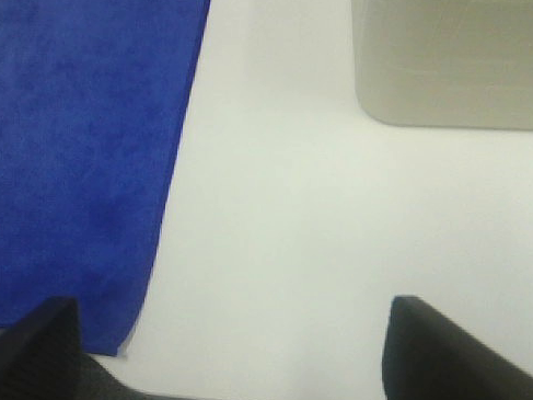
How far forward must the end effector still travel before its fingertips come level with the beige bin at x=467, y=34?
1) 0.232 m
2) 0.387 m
1)

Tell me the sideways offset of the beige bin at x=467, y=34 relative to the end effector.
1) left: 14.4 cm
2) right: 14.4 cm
2)

